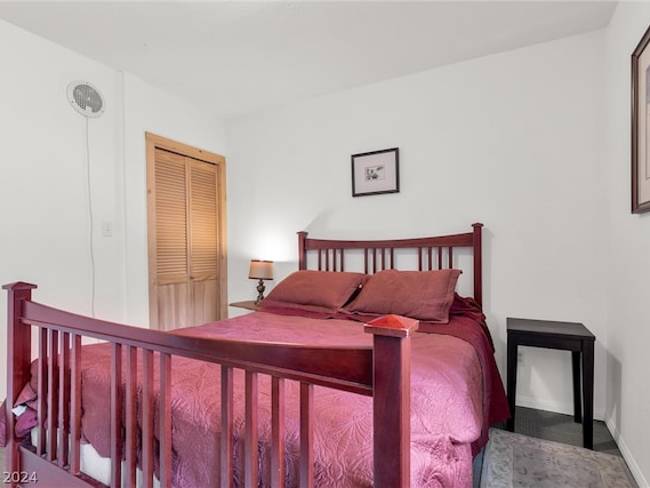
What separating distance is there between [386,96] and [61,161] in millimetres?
2425

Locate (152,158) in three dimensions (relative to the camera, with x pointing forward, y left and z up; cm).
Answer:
(302, 145, 72)

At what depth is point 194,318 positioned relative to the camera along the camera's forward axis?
135 inches

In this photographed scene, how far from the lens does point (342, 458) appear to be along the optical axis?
826 millimetres

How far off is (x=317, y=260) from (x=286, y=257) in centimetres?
36

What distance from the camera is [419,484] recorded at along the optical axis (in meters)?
0.84

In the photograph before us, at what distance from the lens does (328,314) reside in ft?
7.76

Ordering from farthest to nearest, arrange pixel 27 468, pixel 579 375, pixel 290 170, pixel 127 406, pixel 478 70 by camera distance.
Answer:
pixel 290 170 → pixel 478 70 → pixel 579 375 → pixel 27 468 → pixel 127 406

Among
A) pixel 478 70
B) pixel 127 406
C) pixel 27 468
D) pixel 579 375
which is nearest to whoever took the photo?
pixel 127 406

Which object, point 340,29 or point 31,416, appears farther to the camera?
point 340,29

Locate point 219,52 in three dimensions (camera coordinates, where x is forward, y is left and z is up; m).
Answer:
(2.48, 0.73, 1.33)

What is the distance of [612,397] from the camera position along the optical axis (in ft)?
6.65

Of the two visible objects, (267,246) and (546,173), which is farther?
(267,246)

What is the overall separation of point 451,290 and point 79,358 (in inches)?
74.8

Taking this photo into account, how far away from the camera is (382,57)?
8.33ft

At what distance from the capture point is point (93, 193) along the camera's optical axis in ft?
8.68

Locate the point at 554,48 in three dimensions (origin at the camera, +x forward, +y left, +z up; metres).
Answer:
(2.31, -1.51, 1.29)

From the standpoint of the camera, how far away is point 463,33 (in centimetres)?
225

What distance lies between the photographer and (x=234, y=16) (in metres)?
2.09

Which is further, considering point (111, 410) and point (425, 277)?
point (425, 277)

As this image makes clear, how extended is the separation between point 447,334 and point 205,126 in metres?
2.98

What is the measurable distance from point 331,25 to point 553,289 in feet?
7.20

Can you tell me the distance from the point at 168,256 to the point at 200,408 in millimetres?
2384
